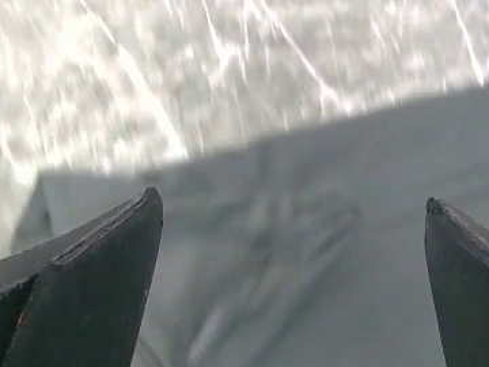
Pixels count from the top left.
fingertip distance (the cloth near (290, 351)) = 21 centimetres.
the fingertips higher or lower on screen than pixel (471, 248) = Higher.
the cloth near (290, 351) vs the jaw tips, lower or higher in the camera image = Lower.
